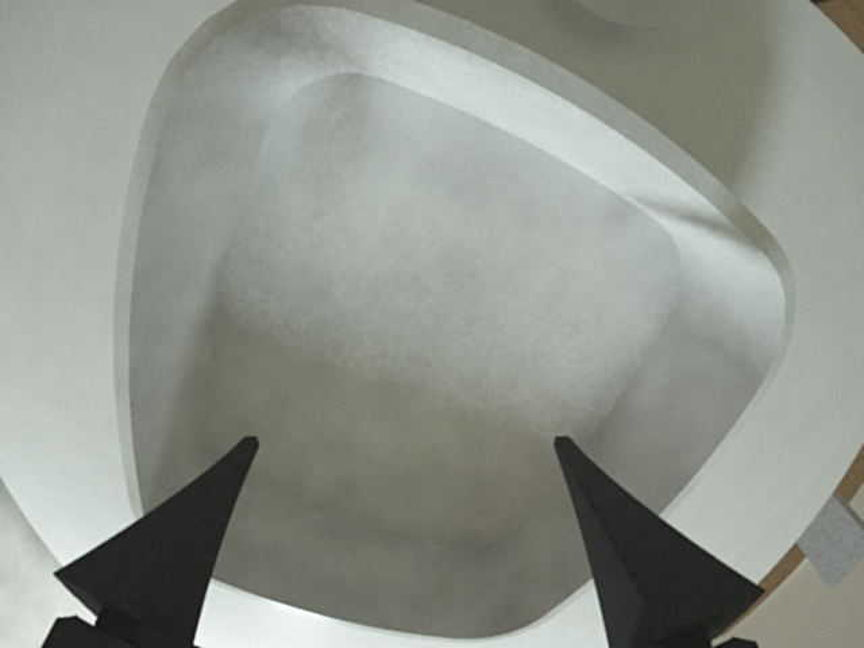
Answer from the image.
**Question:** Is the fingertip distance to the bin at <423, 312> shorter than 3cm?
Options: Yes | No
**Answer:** No

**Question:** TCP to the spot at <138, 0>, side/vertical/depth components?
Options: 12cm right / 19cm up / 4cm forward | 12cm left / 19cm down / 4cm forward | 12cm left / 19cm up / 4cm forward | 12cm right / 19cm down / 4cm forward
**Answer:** 12cm left / 19cm up / 4cm forward

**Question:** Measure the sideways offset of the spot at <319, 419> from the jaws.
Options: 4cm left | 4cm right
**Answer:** 4cm left

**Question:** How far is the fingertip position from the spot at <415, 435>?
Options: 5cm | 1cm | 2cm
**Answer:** 5cm

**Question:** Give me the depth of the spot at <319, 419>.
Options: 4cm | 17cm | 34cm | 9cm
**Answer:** 17cm

